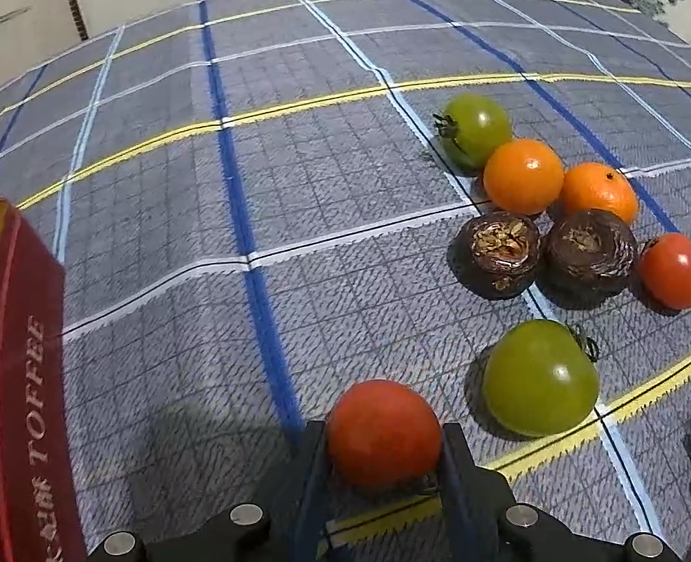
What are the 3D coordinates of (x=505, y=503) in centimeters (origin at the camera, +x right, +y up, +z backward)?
(3.3, -4.6, -7.5)

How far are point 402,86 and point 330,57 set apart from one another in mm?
68

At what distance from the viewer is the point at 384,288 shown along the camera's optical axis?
164 millimetres

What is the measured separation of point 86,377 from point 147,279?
4.9 cm

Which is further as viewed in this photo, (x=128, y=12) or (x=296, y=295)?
(x=128, y=12)

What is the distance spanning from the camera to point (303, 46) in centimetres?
29.8

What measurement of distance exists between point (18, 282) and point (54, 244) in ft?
0.221

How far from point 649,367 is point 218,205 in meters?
0.204

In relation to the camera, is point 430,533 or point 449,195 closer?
point 430,533

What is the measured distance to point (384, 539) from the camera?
4.38 inches

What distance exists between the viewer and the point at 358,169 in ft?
0.671

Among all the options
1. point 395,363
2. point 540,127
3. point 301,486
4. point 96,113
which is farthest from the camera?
point 96,113

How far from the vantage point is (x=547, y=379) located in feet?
0.352

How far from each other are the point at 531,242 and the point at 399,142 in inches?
3.87

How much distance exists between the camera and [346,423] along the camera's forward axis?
102 mm

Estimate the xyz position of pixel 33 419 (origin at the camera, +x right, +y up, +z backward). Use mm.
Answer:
(-112, -44, -114)

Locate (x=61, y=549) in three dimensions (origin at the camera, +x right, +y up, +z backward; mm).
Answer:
(-96, -83, -95)

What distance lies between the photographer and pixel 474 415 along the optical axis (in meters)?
0.133

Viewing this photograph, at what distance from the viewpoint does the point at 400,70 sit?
0.874 ft

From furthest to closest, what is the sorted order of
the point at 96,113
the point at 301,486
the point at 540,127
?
the point at 96,113, the point at 540,127, the point at 301,486

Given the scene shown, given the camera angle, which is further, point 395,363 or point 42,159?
point 42,159

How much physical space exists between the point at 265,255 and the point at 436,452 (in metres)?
0.110

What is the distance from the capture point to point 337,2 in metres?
0.366
